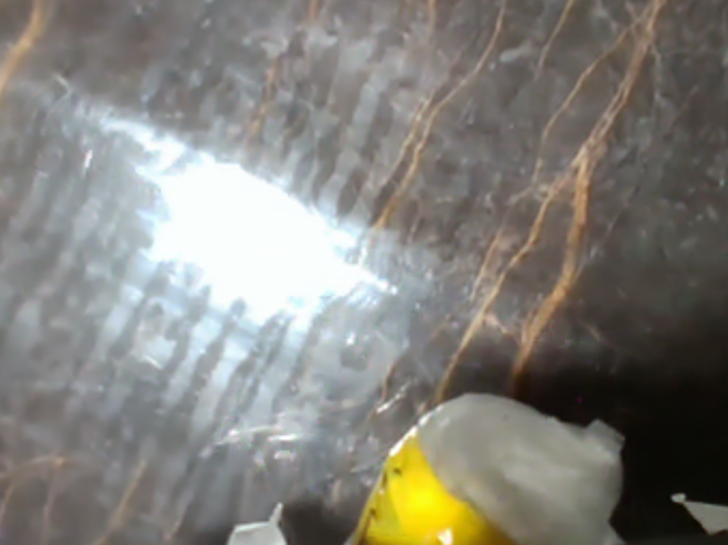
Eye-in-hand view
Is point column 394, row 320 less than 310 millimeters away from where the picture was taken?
Yes.
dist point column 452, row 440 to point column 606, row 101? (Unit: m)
About 0.109 meters.
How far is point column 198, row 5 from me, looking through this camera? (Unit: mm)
About 244 millimeters.
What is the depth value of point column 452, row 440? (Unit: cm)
About 17.5 centimeters.
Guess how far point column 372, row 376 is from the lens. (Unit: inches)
About 9.4 inches.
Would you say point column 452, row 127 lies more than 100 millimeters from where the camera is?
Yes.
